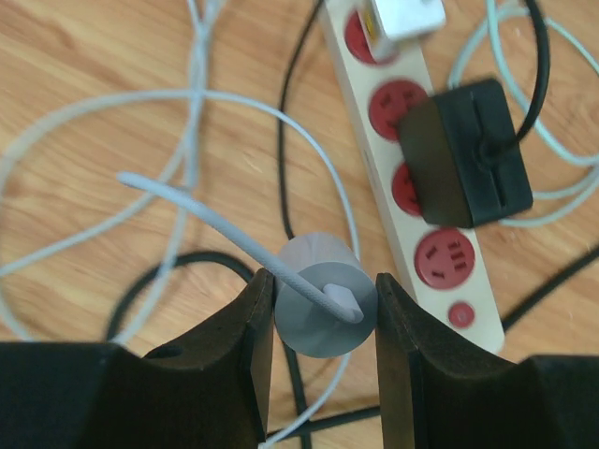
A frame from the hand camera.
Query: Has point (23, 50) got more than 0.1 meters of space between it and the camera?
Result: Yes.
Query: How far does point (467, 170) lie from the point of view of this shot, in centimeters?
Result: Somewhere near 16.3 centimeters.
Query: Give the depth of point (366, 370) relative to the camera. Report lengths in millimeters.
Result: Its depth is about 260 millimeters.
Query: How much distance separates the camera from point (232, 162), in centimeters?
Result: It's 25.5 centimeters away.
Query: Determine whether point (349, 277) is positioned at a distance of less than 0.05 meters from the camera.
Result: No.
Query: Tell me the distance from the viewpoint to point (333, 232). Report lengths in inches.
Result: I'd say 10.1 inches.
